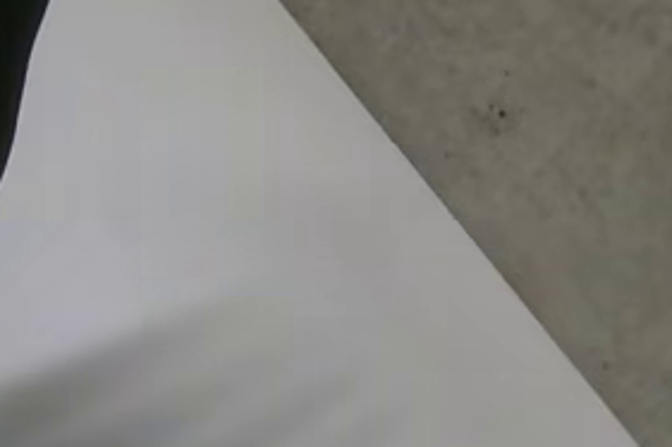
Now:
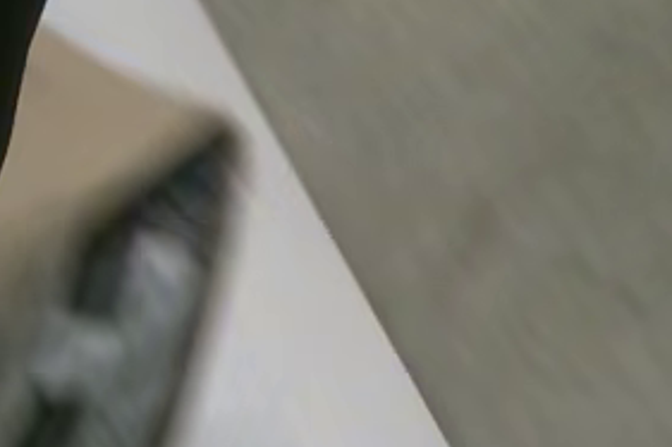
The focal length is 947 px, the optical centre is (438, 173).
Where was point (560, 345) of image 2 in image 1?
[467, 6]
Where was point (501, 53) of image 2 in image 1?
out of view
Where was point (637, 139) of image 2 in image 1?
out of view
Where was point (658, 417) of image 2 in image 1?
[564, 55]
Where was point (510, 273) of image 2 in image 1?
out of view
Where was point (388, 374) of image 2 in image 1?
[308, 57]
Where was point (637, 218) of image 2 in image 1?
out of view
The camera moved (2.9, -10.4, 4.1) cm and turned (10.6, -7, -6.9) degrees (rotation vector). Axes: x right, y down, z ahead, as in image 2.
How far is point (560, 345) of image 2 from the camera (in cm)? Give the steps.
Same point in image 1: (467, 6)
Lens distortion: small
With the camera's turn undone = (467, 6) rotated by (-10.6, 7, 6.9) degrees = (592, 193)
Shift in y = 193 - 345 = -152 px
Pixels from centre = 193 - 173 = 20 px
Depth = (focal length · move down - pixels from centre · move ahead) / shift = (947 · (-10.4) - 20 · 4.1) / (-152) = (-9848.8 - 82) / (-152) = -9930.8 / (-152) = 65.3 cm
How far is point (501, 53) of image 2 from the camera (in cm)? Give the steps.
Same point in image 1: out of view, so can't triangulate
Depth by eye ≈ 69.8 cm
